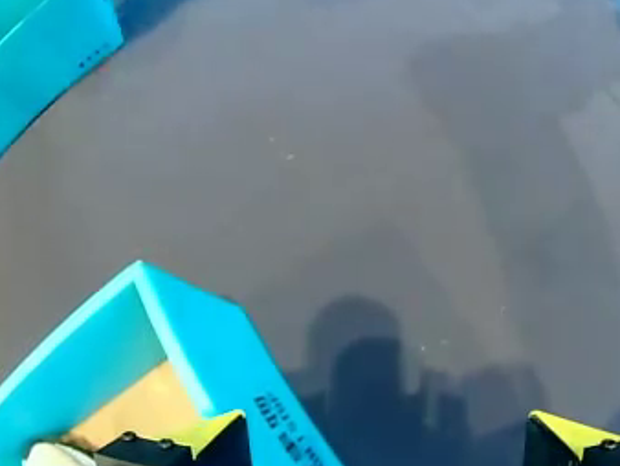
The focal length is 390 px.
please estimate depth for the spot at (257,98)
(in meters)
0.376 m
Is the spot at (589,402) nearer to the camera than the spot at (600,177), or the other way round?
the spot at (589,402)
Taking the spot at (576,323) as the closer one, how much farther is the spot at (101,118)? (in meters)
0.155 m
